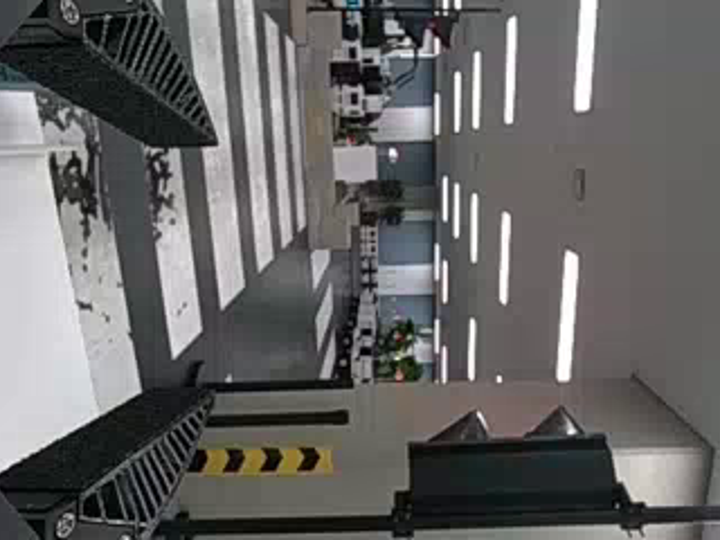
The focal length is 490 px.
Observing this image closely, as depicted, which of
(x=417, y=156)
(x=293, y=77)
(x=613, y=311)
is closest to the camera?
(x=613, y=311)

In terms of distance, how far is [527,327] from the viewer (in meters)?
5.479

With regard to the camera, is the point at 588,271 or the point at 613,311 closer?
the point at 613,311

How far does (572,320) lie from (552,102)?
208.0cm

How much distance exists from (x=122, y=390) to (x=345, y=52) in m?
7.728

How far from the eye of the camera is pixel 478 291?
835.2cm

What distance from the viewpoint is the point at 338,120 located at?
365.15 inches

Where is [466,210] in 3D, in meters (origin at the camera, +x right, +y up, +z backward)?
(2.061, 1.148, -9.282)

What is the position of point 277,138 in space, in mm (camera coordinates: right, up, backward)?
(-818, 1326, -4950)

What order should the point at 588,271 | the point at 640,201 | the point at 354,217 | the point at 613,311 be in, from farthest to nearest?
the point at 354,217 > the point at 588,271 > the point at 613,311 > the point at 640,201

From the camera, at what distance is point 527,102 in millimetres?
5283

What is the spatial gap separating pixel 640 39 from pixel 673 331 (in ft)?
5.954

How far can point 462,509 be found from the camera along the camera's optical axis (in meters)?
1.653

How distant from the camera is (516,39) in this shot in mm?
5686

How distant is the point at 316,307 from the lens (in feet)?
23.315

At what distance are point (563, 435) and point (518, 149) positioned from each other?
4652mm

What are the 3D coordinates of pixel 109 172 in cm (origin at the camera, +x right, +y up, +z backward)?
(-100.0, 39.2, -199.7)

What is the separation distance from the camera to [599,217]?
139.39 inches

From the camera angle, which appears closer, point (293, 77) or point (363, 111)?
point (293, 77)

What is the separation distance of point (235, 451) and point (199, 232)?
1235mm

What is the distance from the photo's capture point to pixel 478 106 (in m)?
7.927

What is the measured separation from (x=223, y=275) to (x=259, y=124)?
160.9 centimetres
